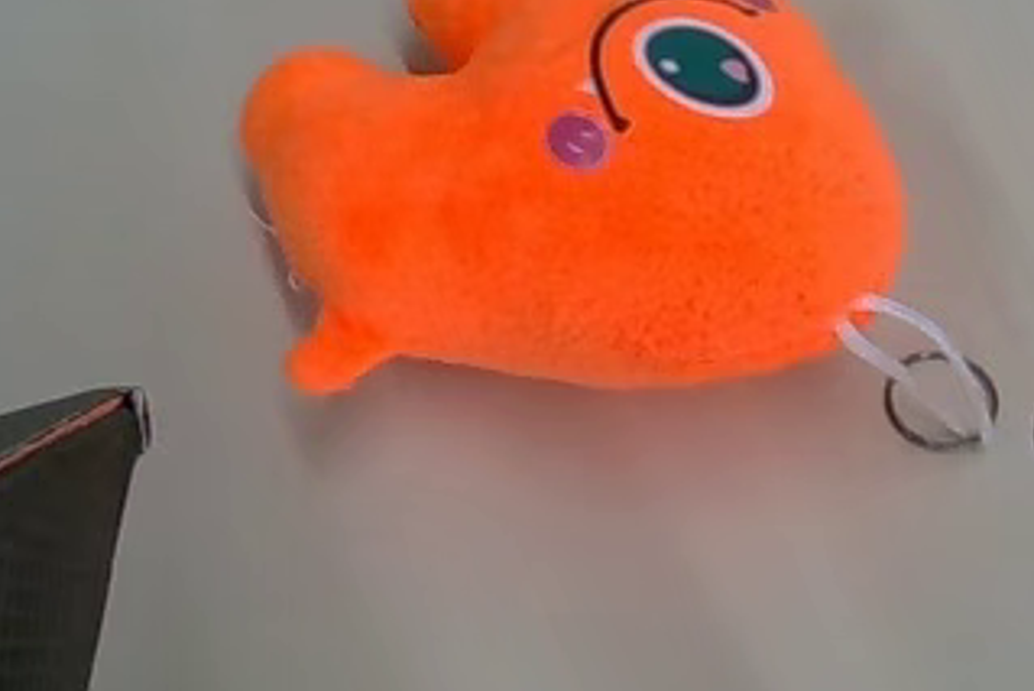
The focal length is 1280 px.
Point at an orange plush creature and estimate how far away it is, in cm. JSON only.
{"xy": [636, 186], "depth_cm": 18.5}
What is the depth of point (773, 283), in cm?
18.6
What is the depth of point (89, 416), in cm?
9.6
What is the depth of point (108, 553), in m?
0.10
